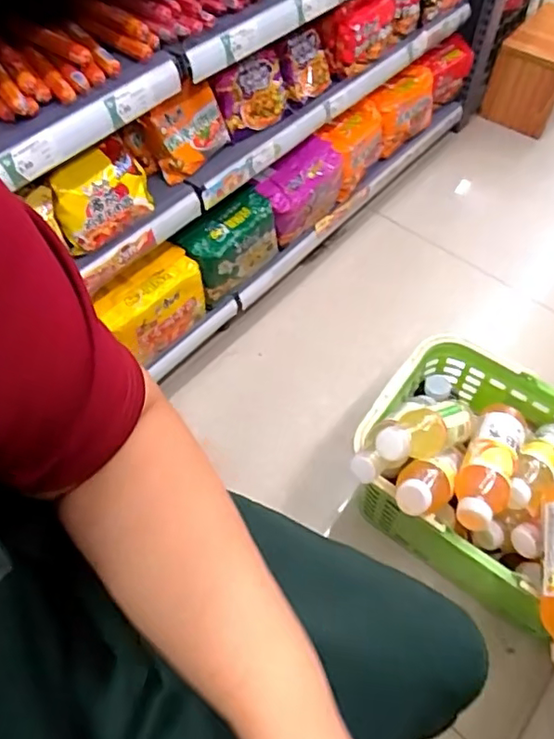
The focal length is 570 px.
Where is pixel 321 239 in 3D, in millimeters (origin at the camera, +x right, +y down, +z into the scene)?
(100, -294, 1252)

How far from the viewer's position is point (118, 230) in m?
0.835

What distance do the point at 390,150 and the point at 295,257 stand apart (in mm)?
363

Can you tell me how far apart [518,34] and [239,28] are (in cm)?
103.1

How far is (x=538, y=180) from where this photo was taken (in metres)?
1.579

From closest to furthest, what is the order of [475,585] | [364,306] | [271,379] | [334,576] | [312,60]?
[334,576], [475,585], [312,60], [271,379], [364,306]

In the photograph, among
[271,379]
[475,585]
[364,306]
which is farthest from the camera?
[364,306]

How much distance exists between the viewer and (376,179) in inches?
51.02

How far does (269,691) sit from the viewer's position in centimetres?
27.9

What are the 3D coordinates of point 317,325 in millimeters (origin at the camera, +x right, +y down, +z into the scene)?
(92, -102, 1269)

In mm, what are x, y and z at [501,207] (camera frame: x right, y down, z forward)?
(660, -479, 1634)

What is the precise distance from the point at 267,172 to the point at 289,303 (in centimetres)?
31.3

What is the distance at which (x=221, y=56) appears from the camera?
2.482 feet

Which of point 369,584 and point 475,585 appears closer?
point 369,584

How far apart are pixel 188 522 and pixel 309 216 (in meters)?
0.916

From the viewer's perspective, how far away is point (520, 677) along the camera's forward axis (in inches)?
35.27

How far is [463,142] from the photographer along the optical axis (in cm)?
157.2

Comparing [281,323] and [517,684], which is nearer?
[517,684]

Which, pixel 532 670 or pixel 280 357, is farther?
pixel 280 357

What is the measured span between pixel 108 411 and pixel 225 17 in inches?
27.70

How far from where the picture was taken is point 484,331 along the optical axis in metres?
1.272

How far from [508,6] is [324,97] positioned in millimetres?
755

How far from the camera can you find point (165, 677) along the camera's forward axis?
14.47 inches
